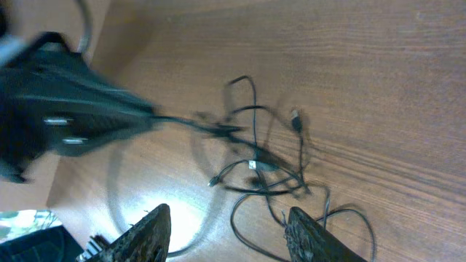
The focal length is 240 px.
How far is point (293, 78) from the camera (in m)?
0.384
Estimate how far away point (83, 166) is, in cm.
71.0
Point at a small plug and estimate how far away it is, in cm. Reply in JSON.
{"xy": [296, 123], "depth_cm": 36.5}
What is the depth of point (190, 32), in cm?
55.7
